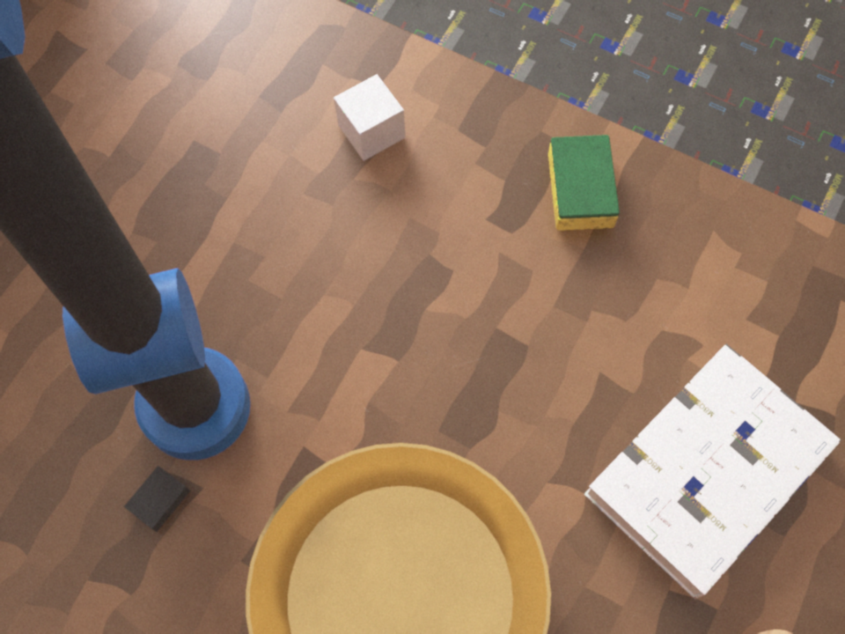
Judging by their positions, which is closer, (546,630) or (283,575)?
(546,630)

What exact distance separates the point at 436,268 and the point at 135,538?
1.180 ft

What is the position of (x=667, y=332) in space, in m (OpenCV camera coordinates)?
(0.224, 0.014, 0.906)

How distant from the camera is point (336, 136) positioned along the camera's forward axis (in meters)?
0.990

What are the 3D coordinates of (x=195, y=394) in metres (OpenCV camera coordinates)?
(-0.181, 0.062, 0.792)

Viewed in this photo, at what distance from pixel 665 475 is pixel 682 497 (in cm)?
2.3

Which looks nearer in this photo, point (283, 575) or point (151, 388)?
point (151, 388)

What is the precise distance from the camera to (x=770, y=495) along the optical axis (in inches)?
32.13

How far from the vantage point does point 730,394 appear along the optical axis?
0.849 m

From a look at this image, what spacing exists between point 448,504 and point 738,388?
0.877 ft

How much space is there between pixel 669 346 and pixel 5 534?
23.78 inches

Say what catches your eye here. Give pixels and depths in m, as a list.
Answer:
- sponge (583, 182): 0.931 m
- book (711, 470): 0.825 m

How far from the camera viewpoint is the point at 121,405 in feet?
2.915

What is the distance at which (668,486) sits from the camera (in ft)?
2.691

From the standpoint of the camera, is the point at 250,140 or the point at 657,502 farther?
the point at 250,140

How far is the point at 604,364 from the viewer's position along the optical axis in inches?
35.23

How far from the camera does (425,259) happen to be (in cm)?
93.8

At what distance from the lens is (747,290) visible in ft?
3.018
